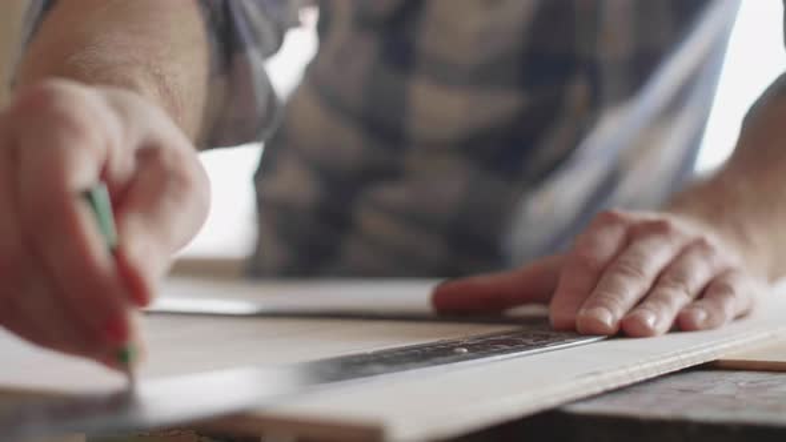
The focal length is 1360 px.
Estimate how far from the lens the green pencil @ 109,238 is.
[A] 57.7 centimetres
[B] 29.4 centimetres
[A]
